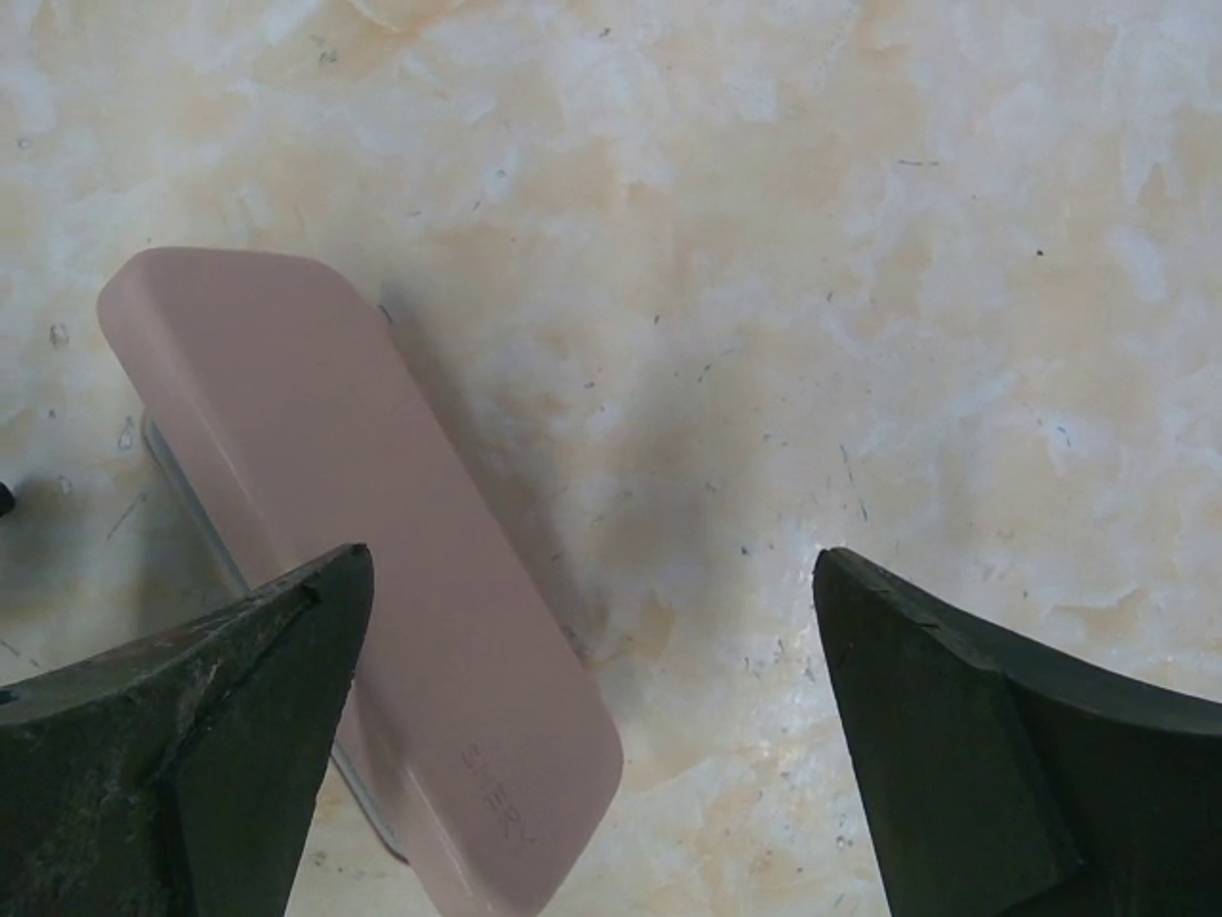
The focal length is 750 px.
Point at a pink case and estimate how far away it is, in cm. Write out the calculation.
Pixel: (478, 744)
Opposite edges: (191, 248), (558, 883)
Span in the image = sqrt((558 - 191)^2 + (883 - 248)^2) = 733 px
Real span: about 16.5 cm
Distance from the camera = focal length * real span / span in the image = 750 * 16.5 / 733 = 16.9 cm
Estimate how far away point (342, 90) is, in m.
0.23
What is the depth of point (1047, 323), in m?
0.23
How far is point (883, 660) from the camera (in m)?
0.12
